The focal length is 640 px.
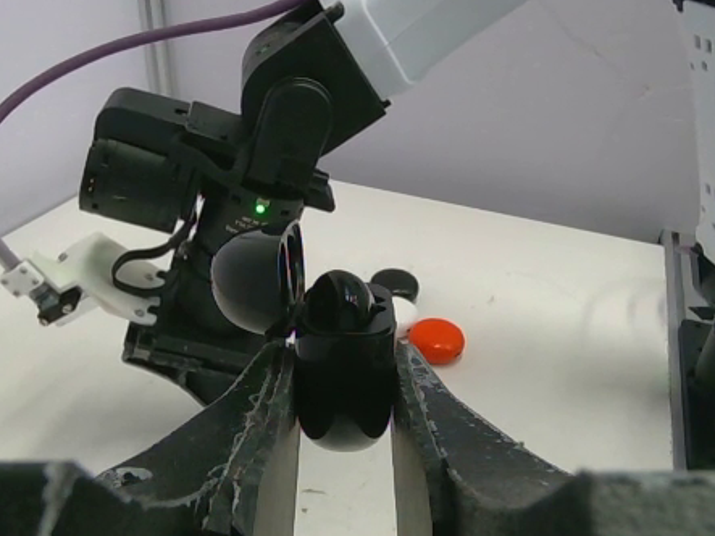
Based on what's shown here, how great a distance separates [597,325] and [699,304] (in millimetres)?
125

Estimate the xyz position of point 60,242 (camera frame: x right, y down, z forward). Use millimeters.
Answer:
(-332, -28, 698)

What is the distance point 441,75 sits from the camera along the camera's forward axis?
80.5 centimetres

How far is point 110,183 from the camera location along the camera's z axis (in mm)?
330

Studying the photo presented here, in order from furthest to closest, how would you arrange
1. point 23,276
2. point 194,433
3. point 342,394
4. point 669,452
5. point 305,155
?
point 669,452
point 23,276
point 305,155
point 342,394
point 194,433

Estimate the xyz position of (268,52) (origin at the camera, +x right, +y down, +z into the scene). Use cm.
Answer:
(-4.4, -10.6, 31.1)

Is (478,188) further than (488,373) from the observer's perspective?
Yes

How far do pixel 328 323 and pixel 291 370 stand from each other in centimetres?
1.2

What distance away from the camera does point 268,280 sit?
12.2 centimetres

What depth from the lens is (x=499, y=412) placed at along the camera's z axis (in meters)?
0.504

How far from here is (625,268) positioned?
707 millimetres

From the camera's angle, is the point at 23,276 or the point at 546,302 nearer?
the point at 23,276

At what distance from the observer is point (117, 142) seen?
0.329 m

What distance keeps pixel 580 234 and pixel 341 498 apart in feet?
1.593

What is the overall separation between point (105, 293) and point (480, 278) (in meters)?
0.410

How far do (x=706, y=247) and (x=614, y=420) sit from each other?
0.150m

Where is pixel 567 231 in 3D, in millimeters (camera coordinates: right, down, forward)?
(256, -44, 777)

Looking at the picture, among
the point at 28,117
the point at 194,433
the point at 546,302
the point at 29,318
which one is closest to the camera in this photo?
the point at 194,433

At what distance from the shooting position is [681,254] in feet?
2.425

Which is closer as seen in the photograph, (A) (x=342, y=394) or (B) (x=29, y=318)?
(A) (x=342, y=394)

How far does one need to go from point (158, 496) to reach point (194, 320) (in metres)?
0.328

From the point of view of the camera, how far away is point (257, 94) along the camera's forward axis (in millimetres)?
314

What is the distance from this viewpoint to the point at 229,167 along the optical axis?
342 millimetres
